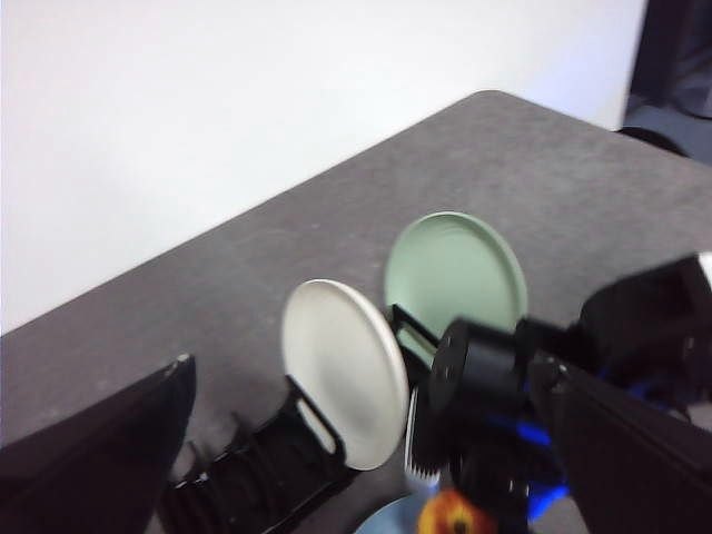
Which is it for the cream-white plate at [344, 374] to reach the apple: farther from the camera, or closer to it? closer
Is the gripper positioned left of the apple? yes
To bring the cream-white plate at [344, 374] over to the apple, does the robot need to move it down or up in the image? down
